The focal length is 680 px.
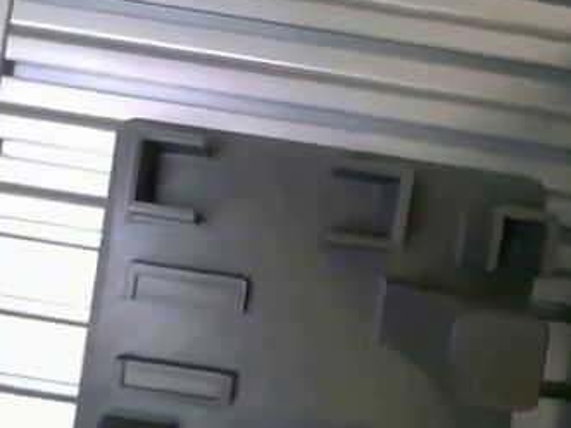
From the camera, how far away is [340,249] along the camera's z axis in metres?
0.340

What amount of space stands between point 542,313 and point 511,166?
0.077 metres

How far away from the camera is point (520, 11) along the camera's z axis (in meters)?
0.358

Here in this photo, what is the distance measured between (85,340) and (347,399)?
135 millimetres

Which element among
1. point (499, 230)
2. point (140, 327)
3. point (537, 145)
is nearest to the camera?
point (499, 230)

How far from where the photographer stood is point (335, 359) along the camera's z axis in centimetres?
33.9

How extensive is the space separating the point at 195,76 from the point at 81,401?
0.569 feet

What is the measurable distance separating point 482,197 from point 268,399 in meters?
0.147

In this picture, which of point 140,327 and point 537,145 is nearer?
point 140,327

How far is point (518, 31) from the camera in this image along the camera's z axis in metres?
0.357

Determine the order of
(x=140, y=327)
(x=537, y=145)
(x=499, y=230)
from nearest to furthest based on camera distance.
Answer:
(x=499, y=230)
(x=140, y=327)
(x=537, y=145)

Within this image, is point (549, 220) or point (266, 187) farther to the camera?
point (266, 187)

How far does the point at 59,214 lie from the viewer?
0.338m

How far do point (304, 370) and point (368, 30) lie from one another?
0.573ft

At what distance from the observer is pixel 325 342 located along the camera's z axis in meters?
0.338

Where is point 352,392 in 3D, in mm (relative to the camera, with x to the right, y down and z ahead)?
(33, 90, 339)

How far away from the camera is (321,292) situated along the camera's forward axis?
1.112ft

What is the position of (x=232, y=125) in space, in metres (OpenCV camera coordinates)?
(-0.028, -0.045, 0.346)

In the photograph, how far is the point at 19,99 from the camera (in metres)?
0.340

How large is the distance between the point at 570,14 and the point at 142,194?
0.234 m

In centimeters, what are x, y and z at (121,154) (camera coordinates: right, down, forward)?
(-8.3, -3.0, 33.9)

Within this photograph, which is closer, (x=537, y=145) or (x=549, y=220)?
(x=549, y=220)

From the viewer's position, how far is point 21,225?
1.116 ft
